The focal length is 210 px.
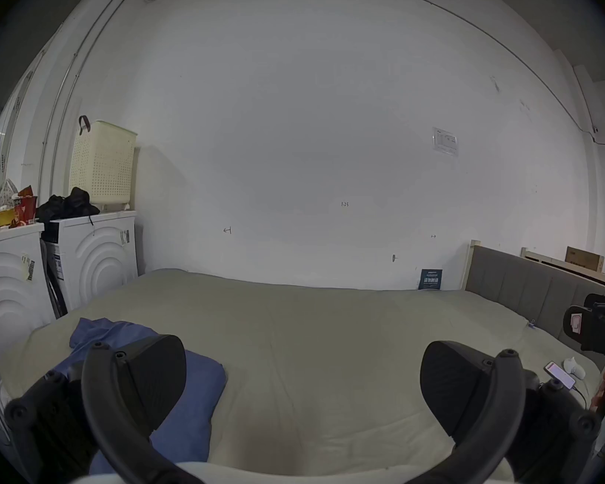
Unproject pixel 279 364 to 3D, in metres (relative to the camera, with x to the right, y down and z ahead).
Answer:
(-0.063, 0.329, 0.504)

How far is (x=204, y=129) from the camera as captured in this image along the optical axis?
1.05 metres

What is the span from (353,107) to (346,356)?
1242 millimetres

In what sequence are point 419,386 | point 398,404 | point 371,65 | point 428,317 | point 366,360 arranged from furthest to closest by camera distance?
point 371,65, point 428,317, point 366,360, point 419,386, point 398,404

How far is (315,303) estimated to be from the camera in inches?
36.26

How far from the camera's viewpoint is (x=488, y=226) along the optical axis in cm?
116.7

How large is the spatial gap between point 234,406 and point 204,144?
49.15 inches

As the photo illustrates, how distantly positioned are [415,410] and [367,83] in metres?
1.54

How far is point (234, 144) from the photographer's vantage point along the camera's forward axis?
1074mm

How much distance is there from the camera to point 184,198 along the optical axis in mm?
1113

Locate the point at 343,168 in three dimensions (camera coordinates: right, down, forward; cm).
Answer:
(22.3, -40.8, 110.5)

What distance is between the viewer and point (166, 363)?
66 millimetres

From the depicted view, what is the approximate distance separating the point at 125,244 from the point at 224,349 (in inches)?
36.68

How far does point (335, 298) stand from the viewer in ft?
3.27

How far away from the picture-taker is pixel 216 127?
105.4cm

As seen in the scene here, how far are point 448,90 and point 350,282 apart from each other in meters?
1.56

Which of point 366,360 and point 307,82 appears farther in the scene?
point 307,82

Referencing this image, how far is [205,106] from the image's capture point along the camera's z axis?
1.03 meters

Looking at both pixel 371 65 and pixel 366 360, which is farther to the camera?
pixel 371 65

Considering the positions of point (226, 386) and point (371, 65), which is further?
point (371, 65)

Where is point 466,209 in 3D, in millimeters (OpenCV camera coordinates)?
(1125, -227, 1147)

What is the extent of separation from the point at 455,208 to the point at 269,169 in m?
1.21

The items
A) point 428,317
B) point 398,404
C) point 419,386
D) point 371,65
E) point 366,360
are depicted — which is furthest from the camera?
point 371,65
